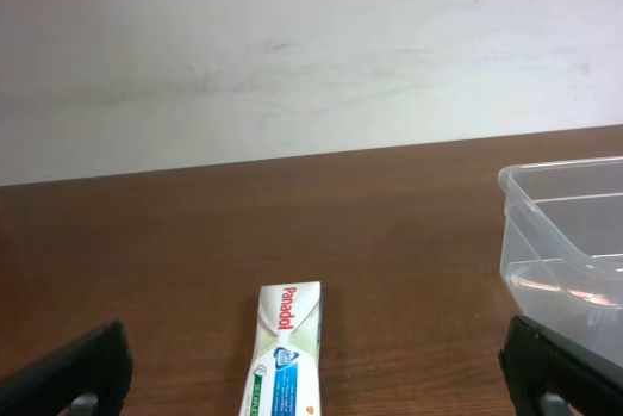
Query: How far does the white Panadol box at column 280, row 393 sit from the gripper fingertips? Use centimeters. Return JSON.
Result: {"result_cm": 16.2}
